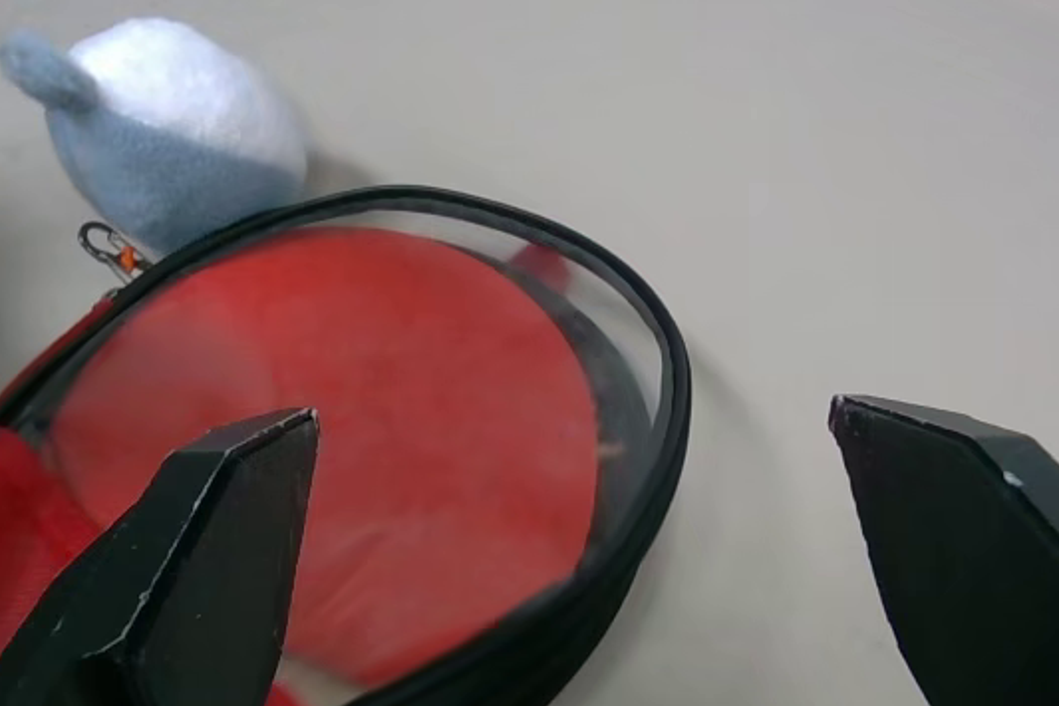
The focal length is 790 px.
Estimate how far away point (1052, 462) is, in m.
0.073
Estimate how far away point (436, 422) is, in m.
0.212
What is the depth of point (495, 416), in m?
0.214
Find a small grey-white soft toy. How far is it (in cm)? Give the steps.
Pixel: (177, 124)
Endpoints: (67, 172), (244, 61)
Apparent size = √((244 - 67)² + (172 - 61)²) = 209 px
True size ≈ 6.5 cm
Depth = focal length · true size / apparent size = 790 · 6.5 / 209 = 24.6 cm
